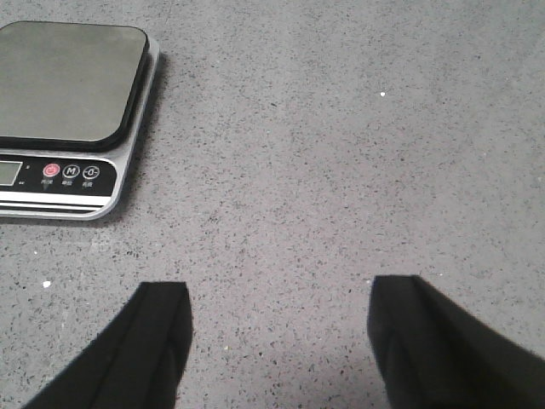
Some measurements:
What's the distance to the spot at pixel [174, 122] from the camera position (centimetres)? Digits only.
37.5
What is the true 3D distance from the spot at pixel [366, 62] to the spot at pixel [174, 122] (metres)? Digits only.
0.206
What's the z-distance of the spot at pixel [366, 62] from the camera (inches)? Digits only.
17.0
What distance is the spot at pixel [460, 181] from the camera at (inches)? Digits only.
13.8
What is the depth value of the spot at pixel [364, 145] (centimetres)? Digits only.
36.9
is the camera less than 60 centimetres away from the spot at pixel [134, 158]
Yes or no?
yes
